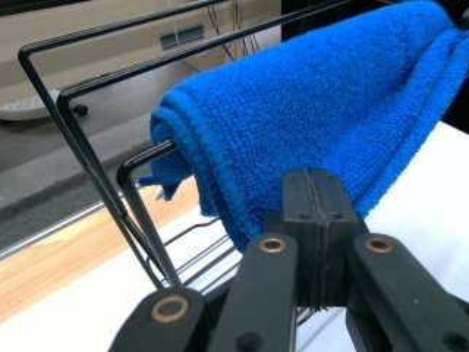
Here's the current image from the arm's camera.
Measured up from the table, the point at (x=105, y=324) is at 0 mm.
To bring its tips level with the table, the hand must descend 239 mm.
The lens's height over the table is 322 mm.
